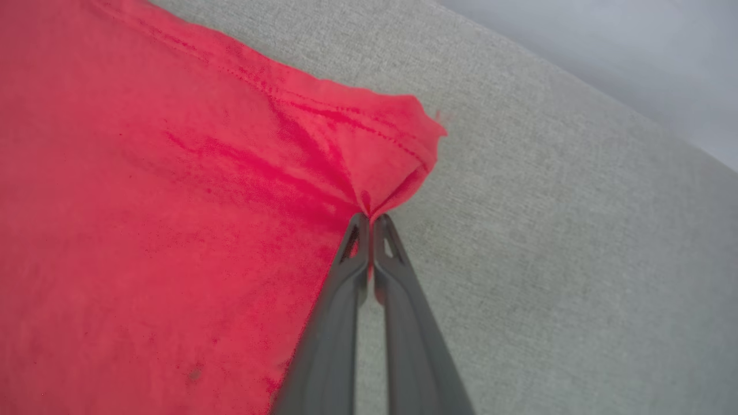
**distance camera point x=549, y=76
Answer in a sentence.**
Seen from the camera, point x=549, y=76 lies at a depth of 6.7 in.

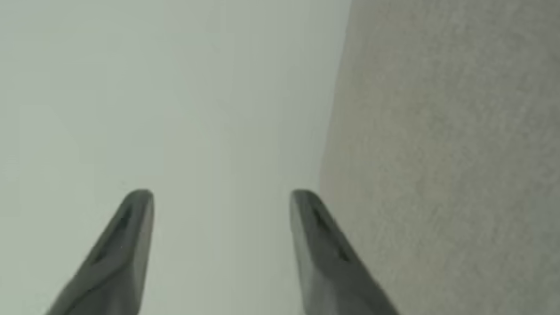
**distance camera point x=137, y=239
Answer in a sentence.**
Seen from the camera, point x=137, y=239 lies at a depth of 3.6 in.

